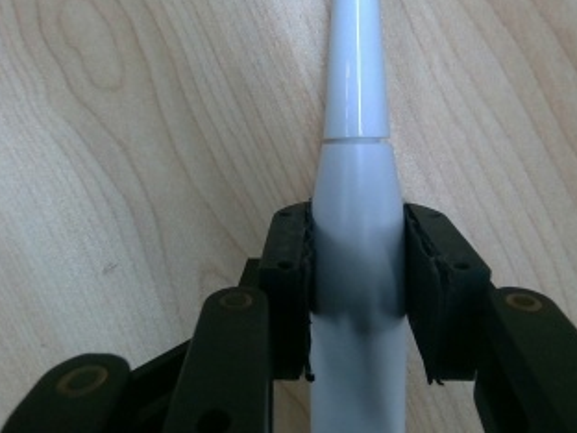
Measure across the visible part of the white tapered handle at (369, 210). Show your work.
Physical size ~ 1.9 cm
Opposite edges: (313, 210), (402, 210)
Size in the image = 402 - 313 = 89 px
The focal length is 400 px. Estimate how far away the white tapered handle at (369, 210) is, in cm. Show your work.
Depth = focal length * physical size / size in the image = 400 * 1.9 / 89 = 8.5 cm
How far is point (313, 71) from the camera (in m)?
0.105
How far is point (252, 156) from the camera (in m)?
0.108
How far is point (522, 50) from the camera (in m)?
0.107
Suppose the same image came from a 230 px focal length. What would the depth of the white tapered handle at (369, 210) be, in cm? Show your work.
Depth = focal length * physical size / size in the image = 230 * 1.9 / 89 = 4.9 cm
